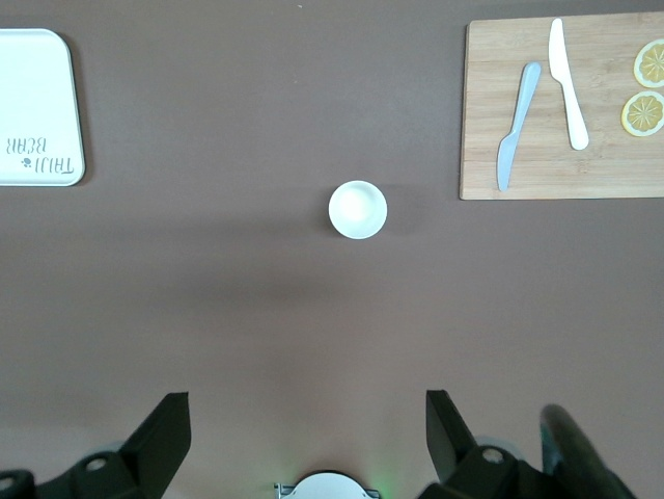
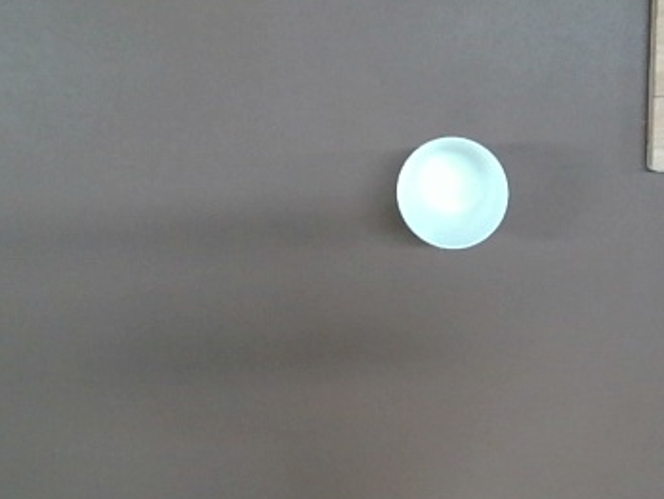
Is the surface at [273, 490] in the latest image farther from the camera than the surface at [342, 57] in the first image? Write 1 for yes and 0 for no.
1

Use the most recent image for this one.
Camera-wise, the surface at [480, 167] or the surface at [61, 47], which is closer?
the surface at [480, 167]

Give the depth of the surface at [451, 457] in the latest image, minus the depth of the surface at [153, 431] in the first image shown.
50.9 centimeters

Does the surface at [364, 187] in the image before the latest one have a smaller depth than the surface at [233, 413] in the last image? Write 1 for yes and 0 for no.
1

